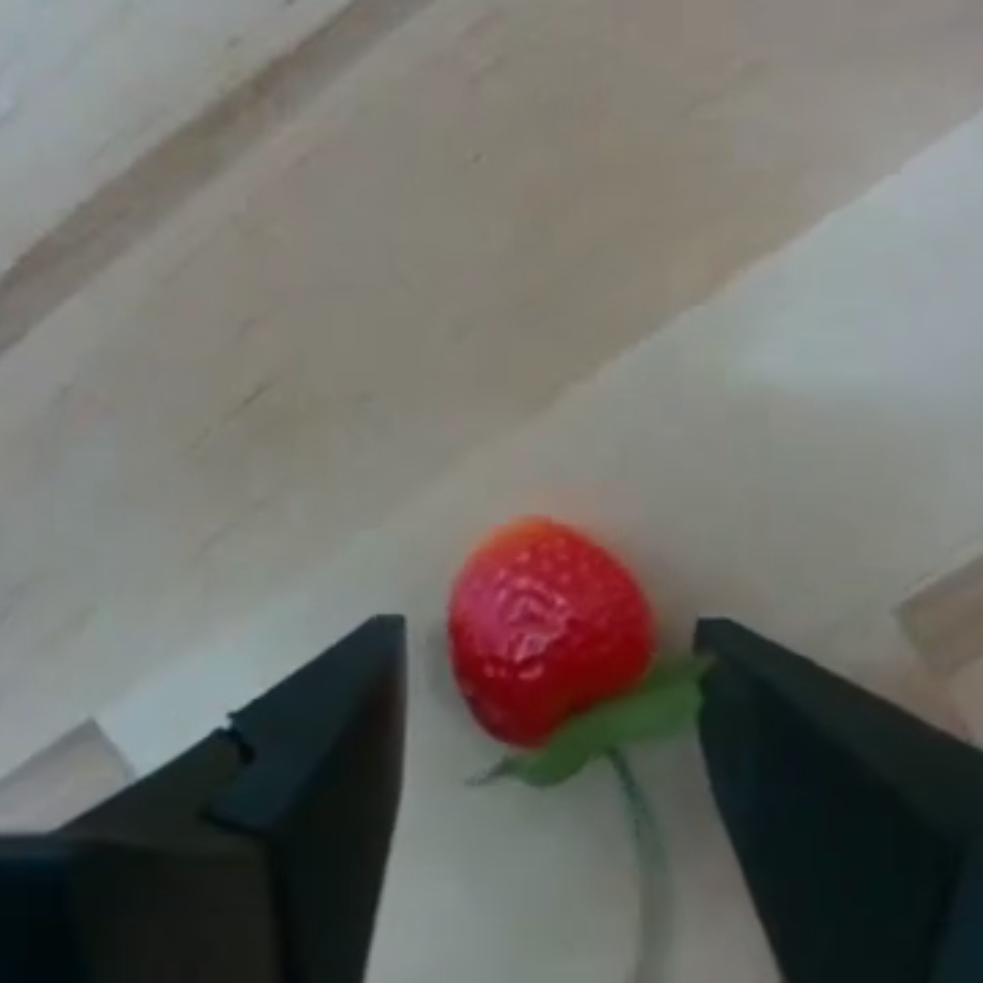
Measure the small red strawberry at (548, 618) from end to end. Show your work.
True span: about 2.3 cm
Endpoints: (456, 675), (627, 571)
Span in pixels = sqrt((627 - 456)^2 + (675 - 571)^2) = 200 px
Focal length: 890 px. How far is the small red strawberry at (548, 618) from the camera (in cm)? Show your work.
Depth = focal length * true span / span in pixels = 890 * 2.3 / 200 = 10.2 cm
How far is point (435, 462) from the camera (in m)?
0.108
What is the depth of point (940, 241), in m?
0.097
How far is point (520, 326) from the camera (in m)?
0.103
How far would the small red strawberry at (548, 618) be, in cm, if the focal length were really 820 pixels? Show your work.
Depth = focal length * true span / span in pixels = 820 * 2.3 / 200 = 9.4 cm
